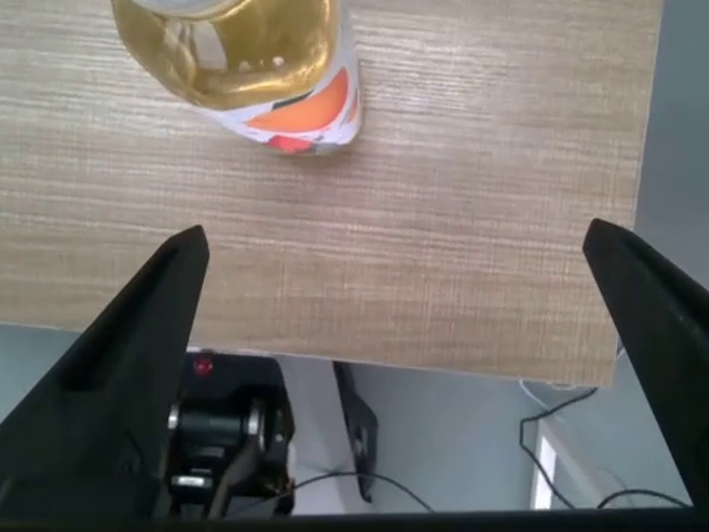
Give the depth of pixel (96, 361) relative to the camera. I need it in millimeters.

I'd estimate 83 mm.

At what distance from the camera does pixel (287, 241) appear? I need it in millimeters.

Looks like 262 mm.

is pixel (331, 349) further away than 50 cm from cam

No.

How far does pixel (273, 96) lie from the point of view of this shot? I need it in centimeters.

13 cm from the camera.

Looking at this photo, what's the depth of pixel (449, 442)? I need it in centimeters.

102 cm.

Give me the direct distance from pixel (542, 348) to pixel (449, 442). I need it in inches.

Roughly 33 in.

